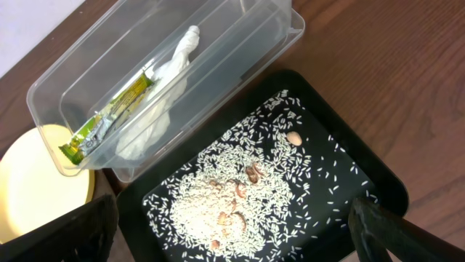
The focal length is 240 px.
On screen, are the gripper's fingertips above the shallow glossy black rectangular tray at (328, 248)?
yes
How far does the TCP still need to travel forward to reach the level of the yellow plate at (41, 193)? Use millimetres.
210
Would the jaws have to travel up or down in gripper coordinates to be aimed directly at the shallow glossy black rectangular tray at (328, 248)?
down
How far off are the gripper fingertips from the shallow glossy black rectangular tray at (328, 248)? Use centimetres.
20.2
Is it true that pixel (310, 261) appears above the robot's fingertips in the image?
no
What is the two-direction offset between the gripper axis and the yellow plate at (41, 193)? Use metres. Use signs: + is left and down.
[0.291, 0.166]
